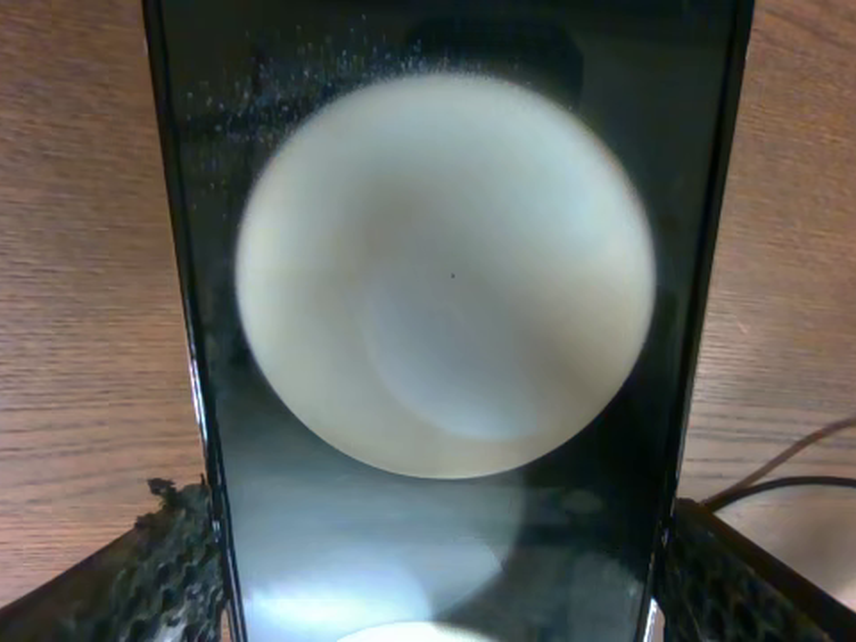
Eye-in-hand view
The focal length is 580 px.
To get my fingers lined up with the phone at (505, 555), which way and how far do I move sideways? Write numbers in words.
right: one centimetre
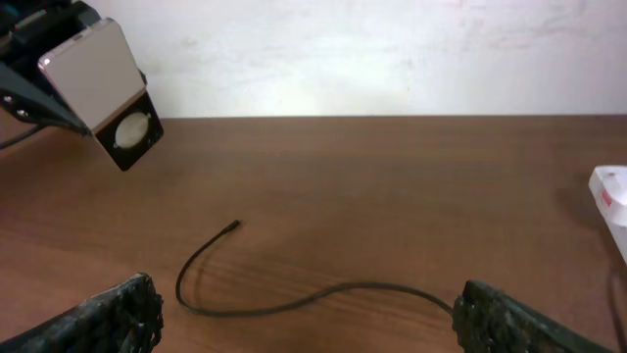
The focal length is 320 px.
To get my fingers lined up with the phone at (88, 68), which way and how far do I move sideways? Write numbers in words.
left: nineteen centimetres
